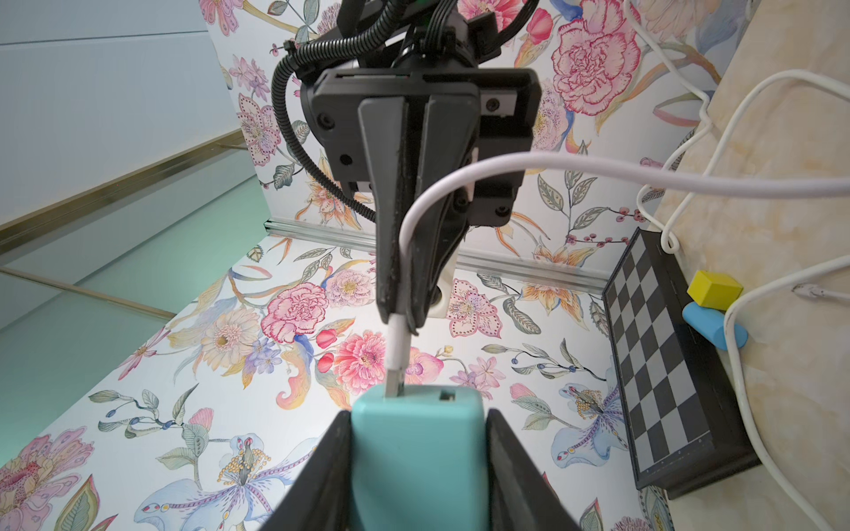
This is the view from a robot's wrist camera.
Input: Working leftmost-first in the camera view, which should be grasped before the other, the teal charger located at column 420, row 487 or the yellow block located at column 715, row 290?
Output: the teal charger
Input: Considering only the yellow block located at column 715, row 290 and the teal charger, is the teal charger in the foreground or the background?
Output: the foreground
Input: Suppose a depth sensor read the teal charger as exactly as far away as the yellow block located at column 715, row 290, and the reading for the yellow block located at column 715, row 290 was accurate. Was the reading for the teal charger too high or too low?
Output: too high
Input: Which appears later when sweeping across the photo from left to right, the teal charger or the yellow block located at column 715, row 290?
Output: the yellow block
